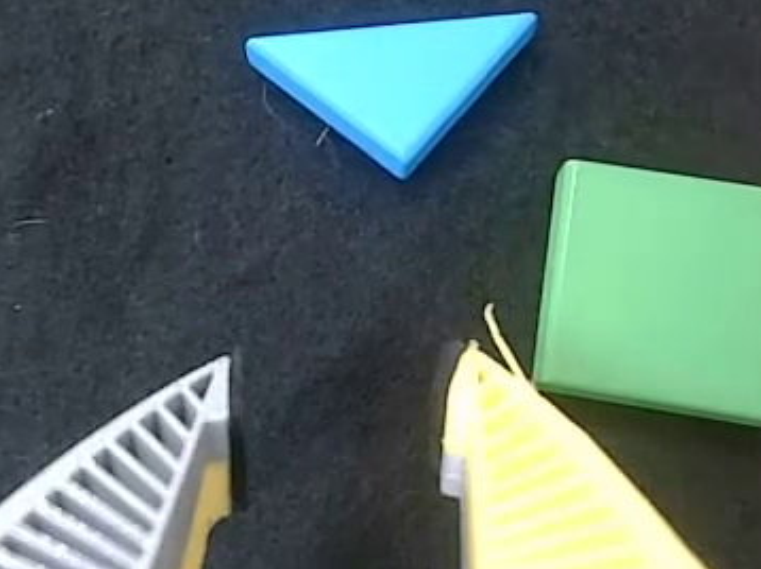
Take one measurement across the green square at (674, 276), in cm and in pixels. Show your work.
Actual span: about 3.5 cm
Endpoints: (655, 408), (690, 177)
Span in the image = sqrt((690 - 655)^2 + (408 - 177)^2) = 234 px
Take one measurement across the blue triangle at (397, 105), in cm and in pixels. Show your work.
Actual span: about 2.6 cm
Endpoints: (390, 26), (404, 176)
Span in the image = sqrt((404 - 390)^2 + (176 - 26)^2) = 151 px
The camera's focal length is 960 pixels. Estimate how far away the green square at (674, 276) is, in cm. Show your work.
Depth = focal length * actual span / span in the image = 960 * 3.5 / 234 = 14.4 cm
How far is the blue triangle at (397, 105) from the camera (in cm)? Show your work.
Depth = focal length * actual span / span in the image = 960 * 2.6 / 151 = 16.5 cm
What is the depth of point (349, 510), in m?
0.147
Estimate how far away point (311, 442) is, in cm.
15.0
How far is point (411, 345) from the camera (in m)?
0.152
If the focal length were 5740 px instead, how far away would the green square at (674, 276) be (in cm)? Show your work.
Depth = focal length * actual span / span in the image = 5740 * 3.5 / 234 = 85.9 cm
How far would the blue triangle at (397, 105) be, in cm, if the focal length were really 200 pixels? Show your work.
Depth = focal length * actual span / span in the image = 200 * 2.6 / 151 = 3.4 cm
